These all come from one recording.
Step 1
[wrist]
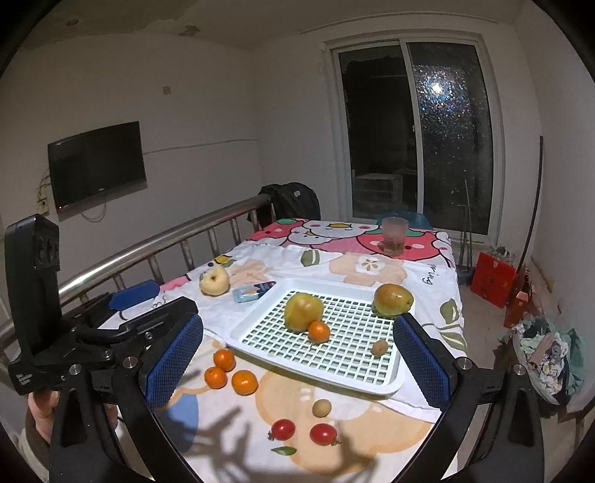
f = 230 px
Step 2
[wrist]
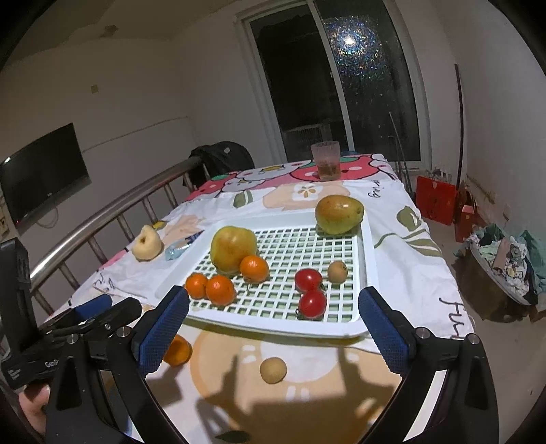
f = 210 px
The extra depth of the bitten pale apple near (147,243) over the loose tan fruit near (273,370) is twenty-six centimetres.
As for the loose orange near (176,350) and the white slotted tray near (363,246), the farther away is the white slotted tray.
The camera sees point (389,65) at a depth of one hundred twenty-three centimetres.
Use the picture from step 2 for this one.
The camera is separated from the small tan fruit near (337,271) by twenty-three centimetres.
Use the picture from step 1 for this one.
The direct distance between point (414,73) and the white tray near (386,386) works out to two hundred twenty-seven centimetres.
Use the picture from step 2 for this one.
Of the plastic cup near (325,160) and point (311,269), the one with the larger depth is the plastic cup near (325,160).
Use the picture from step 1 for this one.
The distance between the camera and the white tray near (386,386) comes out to twenty-four centimetres.
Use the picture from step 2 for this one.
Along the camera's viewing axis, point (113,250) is one hundred thirty-seven centimetres out.
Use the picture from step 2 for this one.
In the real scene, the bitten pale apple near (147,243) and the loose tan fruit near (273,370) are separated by forty centimetres, point to point.
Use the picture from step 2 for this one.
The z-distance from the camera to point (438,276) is twenty centimetres.
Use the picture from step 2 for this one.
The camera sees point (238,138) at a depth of two hundred nine centimetres.
